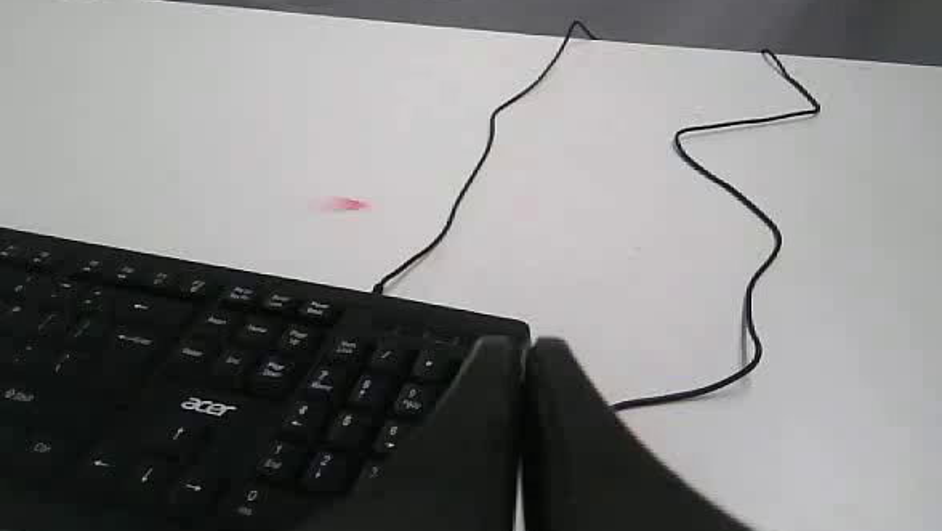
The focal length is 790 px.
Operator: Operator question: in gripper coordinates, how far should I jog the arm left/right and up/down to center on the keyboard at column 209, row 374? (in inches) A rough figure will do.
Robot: It's 5 in to the left and 4 in down in the gripper's frame.
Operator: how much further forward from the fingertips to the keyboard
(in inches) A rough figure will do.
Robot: 7 in.
